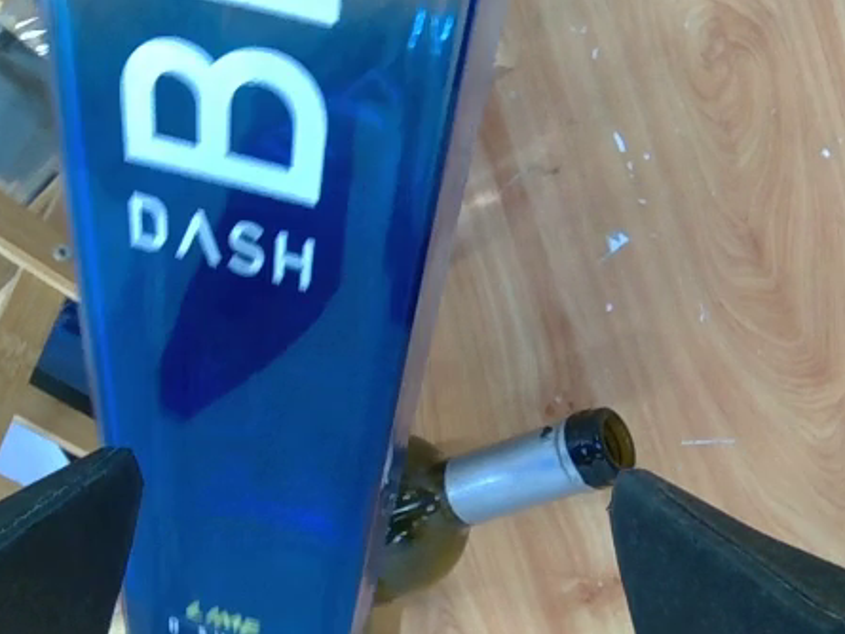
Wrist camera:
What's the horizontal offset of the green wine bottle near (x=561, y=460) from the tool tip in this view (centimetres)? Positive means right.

6.3

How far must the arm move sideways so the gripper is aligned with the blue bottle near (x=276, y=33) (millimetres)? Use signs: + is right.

-14

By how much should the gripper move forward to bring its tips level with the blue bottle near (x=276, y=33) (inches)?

1.1

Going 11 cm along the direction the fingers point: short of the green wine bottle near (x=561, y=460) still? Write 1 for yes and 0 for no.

0

